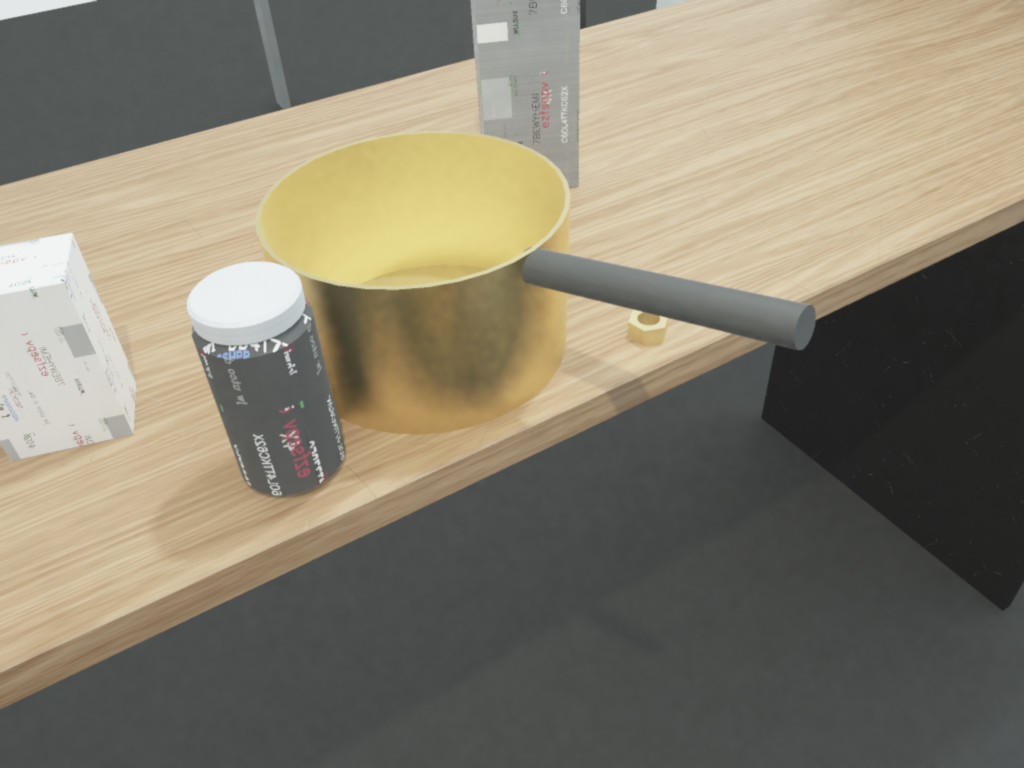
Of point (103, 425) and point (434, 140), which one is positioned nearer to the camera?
point (103, 425)

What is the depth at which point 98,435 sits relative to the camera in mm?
564

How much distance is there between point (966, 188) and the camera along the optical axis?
2.505 ft

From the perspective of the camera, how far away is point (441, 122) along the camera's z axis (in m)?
0.913

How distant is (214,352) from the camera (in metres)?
0.452

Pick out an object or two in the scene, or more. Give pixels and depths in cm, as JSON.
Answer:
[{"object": "nut", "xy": [647, 328], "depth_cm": 61.1}, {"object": "pot", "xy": [473, 320], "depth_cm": 50.8}]

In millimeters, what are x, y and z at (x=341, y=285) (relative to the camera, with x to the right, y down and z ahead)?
(-95, -55, 488)

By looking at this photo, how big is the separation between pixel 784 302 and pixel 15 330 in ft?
1.391

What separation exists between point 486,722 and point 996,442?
0.938 metres

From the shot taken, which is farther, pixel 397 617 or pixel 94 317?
pixel 397 617

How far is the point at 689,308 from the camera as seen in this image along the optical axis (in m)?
0.436

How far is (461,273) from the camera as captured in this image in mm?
690

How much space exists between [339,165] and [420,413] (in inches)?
7.94

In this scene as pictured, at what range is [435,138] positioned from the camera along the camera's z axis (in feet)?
2.077

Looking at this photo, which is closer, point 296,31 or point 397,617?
point 397,617

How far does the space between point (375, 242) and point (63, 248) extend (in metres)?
0.226

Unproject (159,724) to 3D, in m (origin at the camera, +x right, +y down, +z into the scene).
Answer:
(-0.580, 0.560, 1.435)

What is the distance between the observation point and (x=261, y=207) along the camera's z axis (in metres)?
0.559
